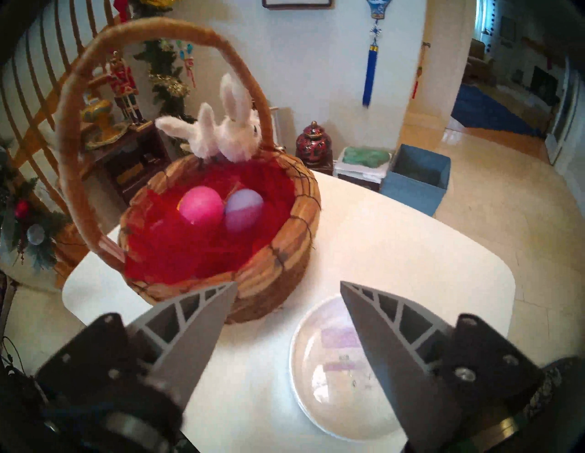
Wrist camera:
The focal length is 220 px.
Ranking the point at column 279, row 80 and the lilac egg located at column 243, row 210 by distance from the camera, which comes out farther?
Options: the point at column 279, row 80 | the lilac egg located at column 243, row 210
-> the point at column 279, row 80
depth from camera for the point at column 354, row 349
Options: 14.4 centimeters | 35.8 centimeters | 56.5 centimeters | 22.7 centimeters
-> 22.7 centimeters
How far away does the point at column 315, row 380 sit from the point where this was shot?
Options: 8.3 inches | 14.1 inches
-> 8.3 inches
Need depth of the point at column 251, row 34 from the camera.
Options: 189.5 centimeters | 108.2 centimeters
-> 108.2 centimeters
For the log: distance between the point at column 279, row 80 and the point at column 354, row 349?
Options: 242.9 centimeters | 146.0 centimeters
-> 146.0 centimeters
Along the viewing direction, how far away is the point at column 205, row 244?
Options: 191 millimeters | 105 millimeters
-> 191 millimeters
